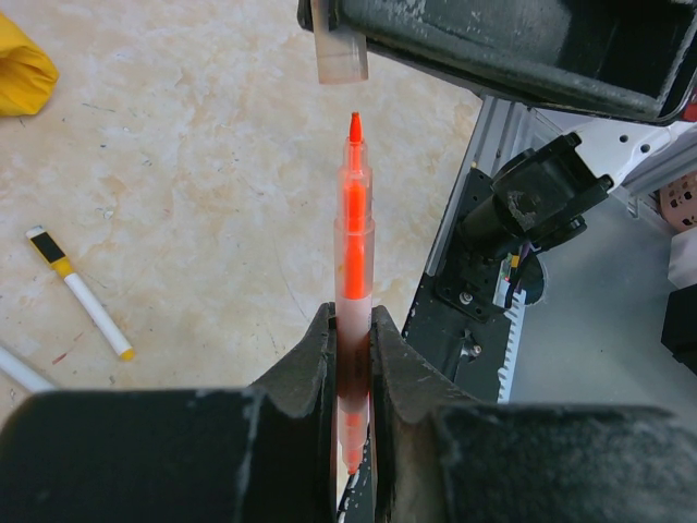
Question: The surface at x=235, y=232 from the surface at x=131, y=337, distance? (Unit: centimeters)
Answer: approx 11.8 cm

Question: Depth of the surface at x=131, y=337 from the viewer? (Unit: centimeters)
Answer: I'd say 30.2 cm.

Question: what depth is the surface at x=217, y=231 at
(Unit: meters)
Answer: I'd say 0.362 m.

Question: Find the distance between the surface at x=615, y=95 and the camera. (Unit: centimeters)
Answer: About 9.0 cm from the camera.

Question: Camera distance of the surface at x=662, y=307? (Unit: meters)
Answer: 0.607 m.

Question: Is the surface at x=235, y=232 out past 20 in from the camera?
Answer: no

